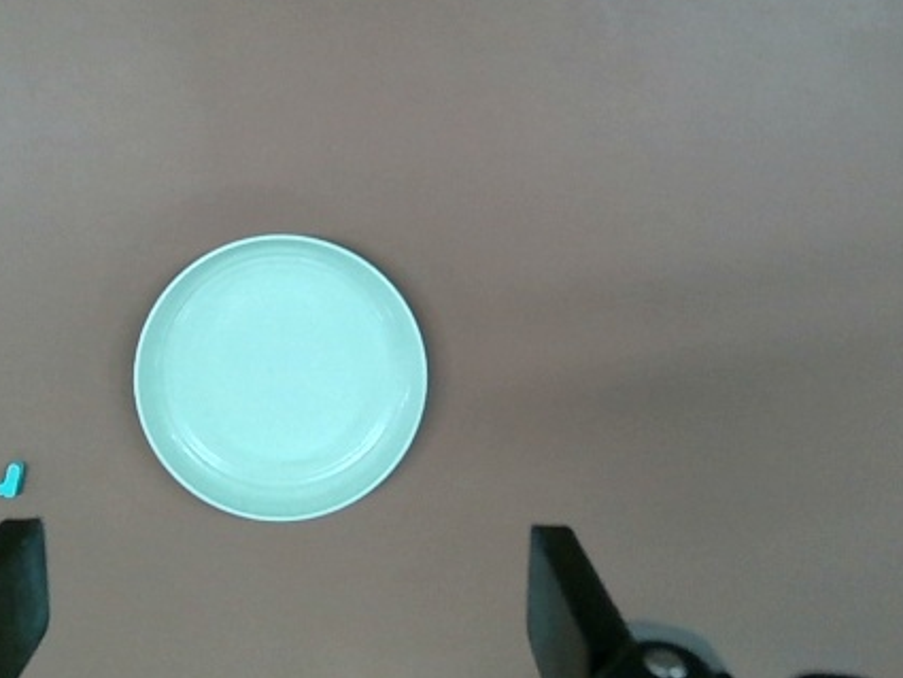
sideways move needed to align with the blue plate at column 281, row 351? It's 1.3 in left.
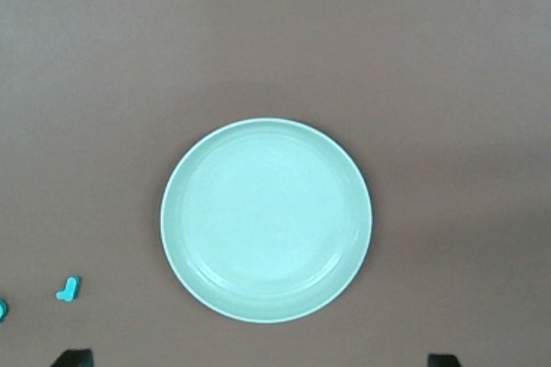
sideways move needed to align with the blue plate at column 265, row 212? It's 0.9 in left.
